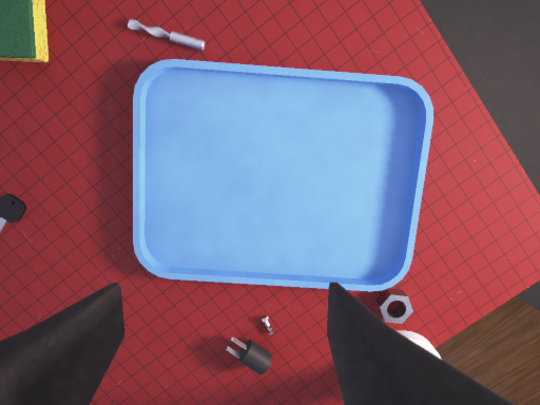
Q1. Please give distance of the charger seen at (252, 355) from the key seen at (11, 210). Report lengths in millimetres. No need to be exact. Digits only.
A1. 296

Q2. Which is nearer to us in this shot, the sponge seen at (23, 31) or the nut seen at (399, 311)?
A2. sponge

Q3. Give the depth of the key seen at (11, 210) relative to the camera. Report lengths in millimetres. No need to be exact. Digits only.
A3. 387

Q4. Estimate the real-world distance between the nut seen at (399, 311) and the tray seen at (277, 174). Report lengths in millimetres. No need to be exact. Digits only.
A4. 203

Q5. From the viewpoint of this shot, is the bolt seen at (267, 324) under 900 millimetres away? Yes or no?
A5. Yes

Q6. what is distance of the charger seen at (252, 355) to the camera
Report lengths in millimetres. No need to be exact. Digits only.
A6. 398

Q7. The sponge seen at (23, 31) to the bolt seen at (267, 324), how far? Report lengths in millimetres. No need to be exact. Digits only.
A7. 370

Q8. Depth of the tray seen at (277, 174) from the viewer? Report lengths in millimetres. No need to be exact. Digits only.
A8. 384

